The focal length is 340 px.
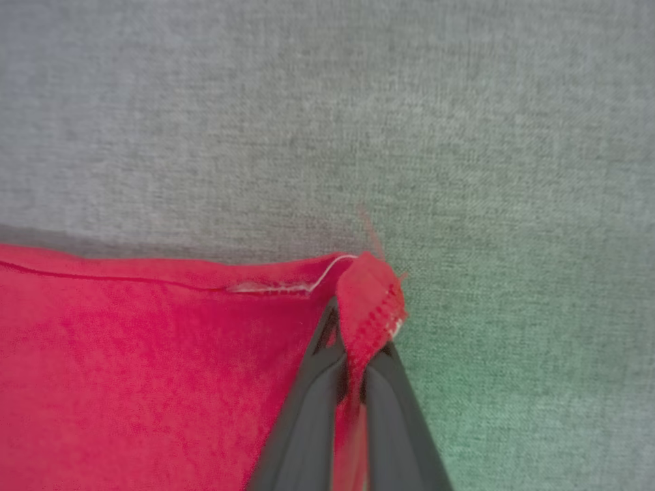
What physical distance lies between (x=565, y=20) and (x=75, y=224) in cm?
15.9

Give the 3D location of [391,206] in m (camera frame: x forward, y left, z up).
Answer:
(0.097, -0.019, 0.011)

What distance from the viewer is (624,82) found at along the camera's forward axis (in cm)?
9.1

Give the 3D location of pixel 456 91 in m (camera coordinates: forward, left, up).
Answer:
(0.095, -0.037, 0.045)

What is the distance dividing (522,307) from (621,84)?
0.237 ft

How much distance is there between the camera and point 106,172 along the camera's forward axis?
0.104m

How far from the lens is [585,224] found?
0.094 m

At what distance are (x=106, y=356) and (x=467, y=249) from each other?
0.369 ft

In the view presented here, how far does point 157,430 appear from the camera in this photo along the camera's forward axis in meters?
0.104

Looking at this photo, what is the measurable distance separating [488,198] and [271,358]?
3.09 inches

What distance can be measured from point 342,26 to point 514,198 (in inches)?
2.79

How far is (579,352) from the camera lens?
9.6 cm

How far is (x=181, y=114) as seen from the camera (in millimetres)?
101

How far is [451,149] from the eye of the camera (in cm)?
9.5

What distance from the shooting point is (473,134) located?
9.5cm

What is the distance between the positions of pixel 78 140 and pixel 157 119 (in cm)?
2.6

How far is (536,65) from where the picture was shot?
9.3cm

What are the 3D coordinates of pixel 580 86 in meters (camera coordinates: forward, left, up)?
(0.092, -0.074, 0.047)
